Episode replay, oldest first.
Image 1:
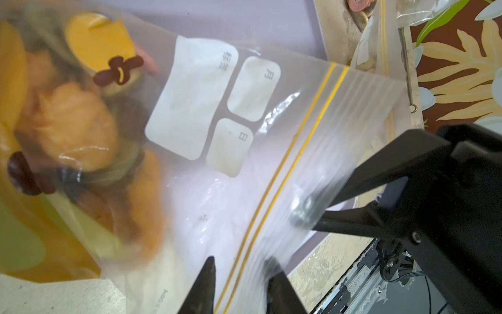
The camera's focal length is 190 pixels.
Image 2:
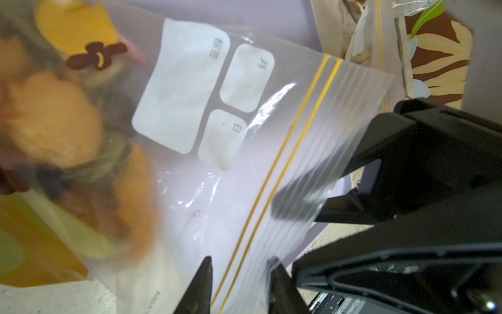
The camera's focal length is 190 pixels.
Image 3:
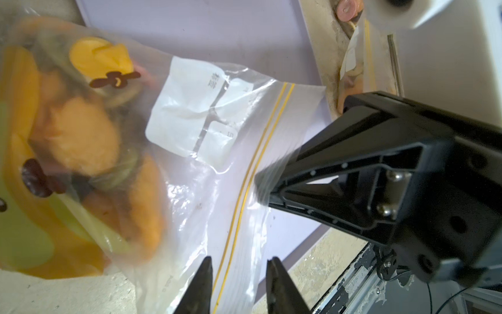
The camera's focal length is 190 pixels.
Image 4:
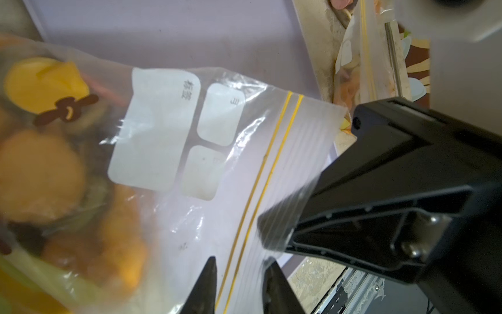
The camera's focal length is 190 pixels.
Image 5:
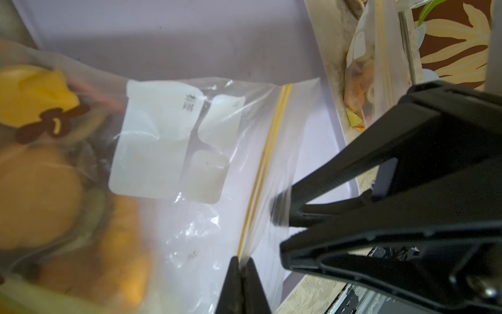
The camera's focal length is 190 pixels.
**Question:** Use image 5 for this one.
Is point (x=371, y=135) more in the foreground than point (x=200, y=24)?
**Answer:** yep

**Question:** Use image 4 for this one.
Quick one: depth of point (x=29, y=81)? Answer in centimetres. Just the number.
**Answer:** 7.8

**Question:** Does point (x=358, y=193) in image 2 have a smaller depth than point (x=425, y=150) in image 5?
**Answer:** nope

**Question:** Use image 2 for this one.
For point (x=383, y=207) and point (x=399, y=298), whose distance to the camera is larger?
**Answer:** point (x=383, y=207)

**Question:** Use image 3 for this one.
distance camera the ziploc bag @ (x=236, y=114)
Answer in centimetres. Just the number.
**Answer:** 10.2

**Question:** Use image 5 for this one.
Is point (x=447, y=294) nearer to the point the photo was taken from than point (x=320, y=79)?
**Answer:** yep

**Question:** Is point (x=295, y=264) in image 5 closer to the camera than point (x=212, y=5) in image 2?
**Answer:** yep

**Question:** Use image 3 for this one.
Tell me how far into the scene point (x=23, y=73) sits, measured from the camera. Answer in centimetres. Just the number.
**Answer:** 8.6

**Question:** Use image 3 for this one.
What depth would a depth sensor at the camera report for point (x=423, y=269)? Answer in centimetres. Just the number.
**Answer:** 9.9

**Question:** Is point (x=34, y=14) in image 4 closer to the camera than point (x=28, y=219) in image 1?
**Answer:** nope

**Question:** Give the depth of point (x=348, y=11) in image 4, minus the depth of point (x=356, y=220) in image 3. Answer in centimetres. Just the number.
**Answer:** 21.3

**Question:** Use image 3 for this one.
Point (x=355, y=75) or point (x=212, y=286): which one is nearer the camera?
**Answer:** point (x=212, y=286)

